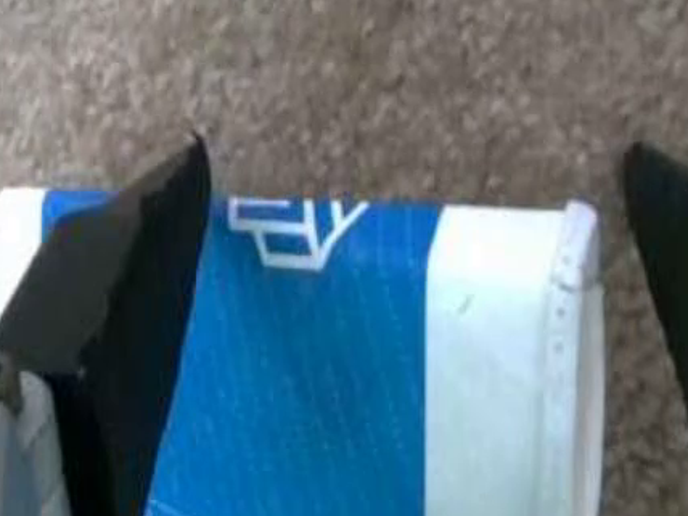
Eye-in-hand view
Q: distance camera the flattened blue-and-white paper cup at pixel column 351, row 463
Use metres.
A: 0.136 metres
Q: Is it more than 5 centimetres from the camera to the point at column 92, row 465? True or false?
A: True
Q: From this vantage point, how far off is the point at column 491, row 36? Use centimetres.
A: 13.8 centimetres
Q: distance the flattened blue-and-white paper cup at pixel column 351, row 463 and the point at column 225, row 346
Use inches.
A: 1.1 inches
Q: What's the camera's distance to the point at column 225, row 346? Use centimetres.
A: 14.5 centimetres
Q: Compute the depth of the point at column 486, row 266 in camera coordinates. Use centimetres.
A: 12.1 centimetres
